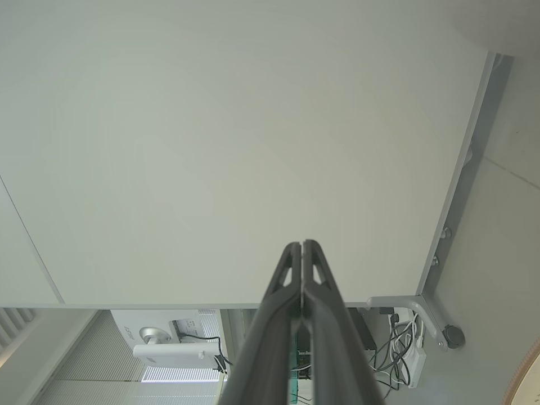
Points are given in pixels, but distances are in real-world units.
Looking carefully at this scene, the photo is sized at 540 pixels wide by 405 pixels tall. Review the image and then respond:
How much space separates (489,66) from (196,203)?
2.379 ft

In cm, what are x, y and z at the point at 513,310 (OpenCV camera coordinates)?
(53.5, 23.9, 54.4)

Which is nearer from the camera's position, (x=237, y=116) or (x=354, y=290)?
(x=237, y=116)

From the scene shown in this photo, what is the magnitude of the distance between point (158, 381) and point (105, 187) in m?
2.026

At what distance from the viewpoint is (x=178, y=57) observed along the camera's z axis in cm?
55.2

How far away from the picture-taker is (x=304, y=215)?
2.301ft

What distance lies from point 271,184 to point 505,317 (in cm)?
62.5

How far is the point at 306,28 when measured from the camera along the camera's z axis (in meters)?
0.523

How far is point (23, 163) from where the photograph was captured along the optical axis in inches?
26.77

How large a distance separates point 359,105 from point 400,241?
386 millimetres

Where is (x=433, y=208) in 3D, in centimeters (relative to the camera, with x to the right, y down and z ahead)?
(42.3, 1.7, 67.5)

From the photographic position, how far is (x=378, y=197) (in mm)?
670

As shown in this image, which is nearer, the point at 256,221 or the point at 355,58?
the point at 355,58

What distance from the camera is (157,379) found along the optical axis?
6.955 feet

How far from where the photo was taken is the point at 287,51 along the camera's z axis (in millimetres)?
542

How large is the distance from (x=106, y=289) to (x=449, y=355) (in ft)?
3.450

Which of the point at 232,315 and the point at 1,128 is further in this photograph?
the point at 232,315

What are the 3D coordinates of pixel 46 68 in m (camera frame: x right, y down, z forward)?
(-0.445, -0.268, 0.575)

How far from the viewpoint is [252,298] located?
2.713ft

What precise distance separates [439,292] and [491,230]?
0.889ft

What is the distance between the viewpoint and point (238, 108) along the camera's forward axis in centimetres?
59.4
